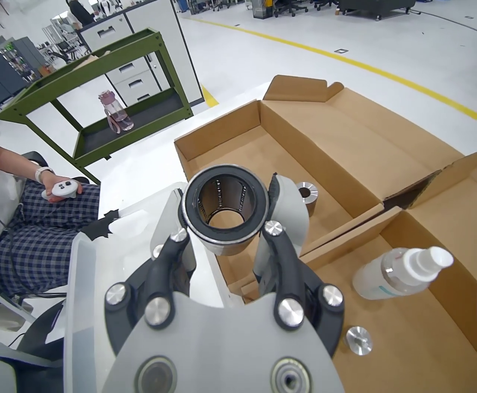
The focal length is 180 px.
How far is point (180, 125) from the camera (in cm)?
54.0
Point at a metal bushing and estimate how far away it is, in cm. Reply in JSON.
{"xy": [308, 193], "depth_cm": 26.0}
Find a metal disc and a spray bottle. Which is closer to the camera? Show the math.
Metal disc: pixel (358, 339), depth: about 15.7 cm
Spray bottle: pixel (395, 273), depth: about 13.5 cm
Compare the depths: 13.5 < 15.7
Closer: spray bottle
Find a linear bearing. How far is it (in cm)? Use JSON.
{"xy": [226, 219], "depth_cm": 31.1}
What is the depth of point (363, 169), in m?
0.24
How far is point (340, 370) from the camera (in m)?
0.18
